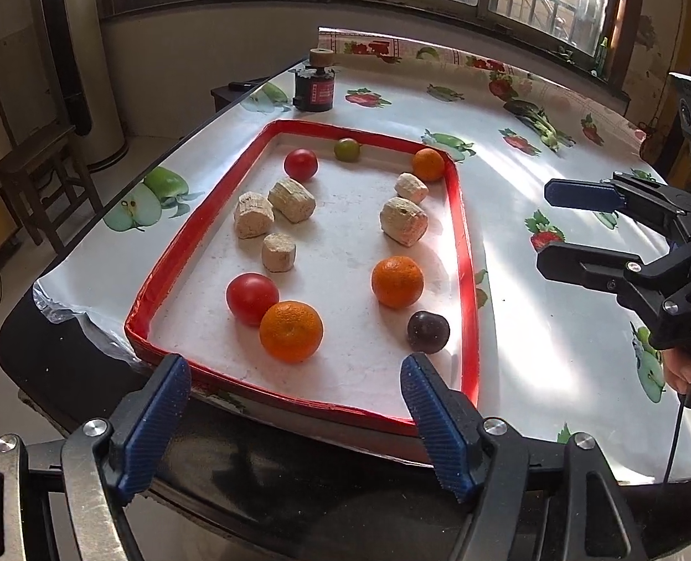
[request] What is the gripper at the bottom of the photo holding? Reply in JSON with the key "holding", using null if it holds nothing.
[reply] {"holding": null}
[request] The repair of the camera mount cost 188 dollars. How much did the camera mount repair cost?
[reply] The camera mount repair cost 188 dollars.
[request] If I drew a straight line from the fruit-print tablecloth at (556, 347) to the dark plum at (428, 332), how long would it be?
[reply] 13.3 centimeters
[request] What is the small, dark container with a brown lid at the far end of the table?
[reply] A jar or bottle
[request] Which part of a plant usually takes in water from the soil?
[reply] The roots
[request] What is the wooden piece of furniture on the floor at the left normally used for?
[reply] Sitting on
